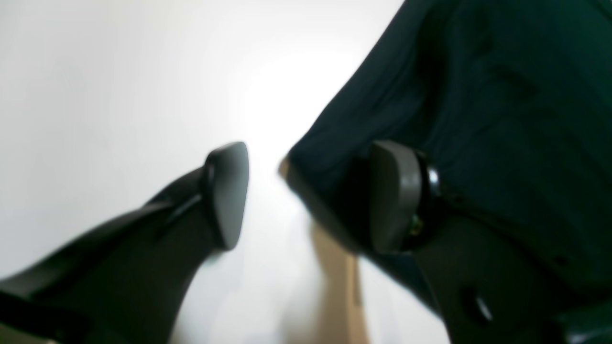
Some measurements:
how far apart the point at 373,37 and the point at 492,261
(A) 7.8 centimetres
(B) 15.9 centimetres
B
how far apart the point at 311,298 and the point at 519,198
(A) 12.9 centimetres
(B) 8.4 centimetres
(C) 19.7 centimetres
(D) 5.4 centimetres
A
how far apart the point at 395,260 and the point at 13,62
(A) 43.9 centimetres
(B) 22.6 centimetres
B
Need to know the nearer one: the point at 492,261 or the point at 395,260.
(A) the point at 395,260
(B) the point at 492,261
B
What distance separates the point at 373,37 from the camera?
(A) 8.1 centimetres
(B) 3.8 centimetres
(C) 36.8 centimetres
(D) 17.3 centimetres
D
